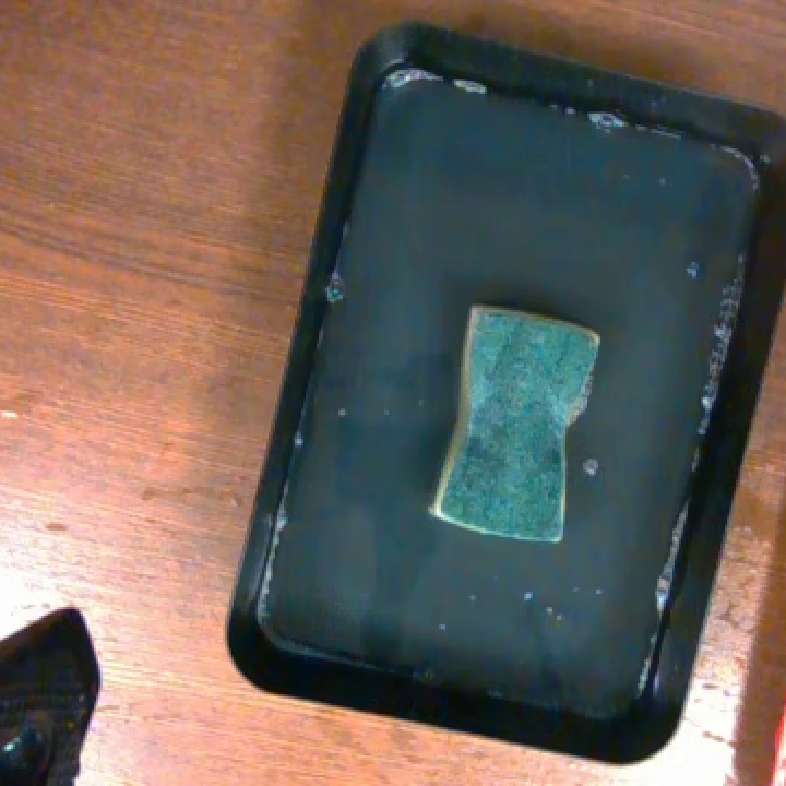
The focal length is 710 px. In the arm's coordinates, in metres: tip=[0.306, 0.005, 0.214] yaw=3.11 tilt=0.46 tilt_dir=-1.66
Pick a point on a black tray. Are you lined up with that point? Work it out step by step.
Black tray: pixel (385, 439)
Spot straight below the gripper: (432, 469)
Offset right in the picture ≈ -0.021 m
Offset up in the picture ≈ 0.013 m
Picture right, in the arm's axes = (cos(yaw), sin(yaw)) = (cos(3.11), sin(3.11)) = (-1.000, 0.032)
Picture up, in the arm's axes = (-sin(yaw), cos(yaw)) = (-0.032, -1.000)
Move = offset right * picture right + offset up * picture up = -0.021 * (-1.000, 0.032) + 0.013 * (-0.032, -1.000) = (0.021, -0.014) m
New position = tip + move = (0.306, 0.005) + (0.021, -0.014) = (0.327, -0.009) m
Distance to move = sqrt(0.021^2 + (-0.014)^2) = 0.025 m
Lined up (within 0.02 m)? 0.025 >= 0.02, so no
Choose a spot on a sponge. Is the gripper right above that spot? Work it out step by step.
Sponge: pixel (518, 422)
Spot straight below the gripper: (432, 469)
Offset right in the picture ≈ 0.036 m
Offset up in the picture ≈ 0.022 m
Picture right, in the arm's axes = (cos(yaw), sin(yaw)) = (cos(3.11), sin(3.11)) = (-1.000, 0.032)
Picture up, in the arm's axes = (-sin(yaw), cos(yaw)) = (-0.032, -1.000)
Move = offset right * picture right + offset up * picture up = 0.036 * (-1.000, 0.032) + 0.022 * (-0.032, -1.000) = (-0.037, -0.021) m
New position = tip + move = (0.306, 0.005) + (-0.037, -0.021) = (0.269, -0.016) m
Distance to move = sqrt((-0.037)^2 + (-0.021)^2) = 0.043 m
Lined up (within 0.02 m)? 0.043 >= 0.02, so no
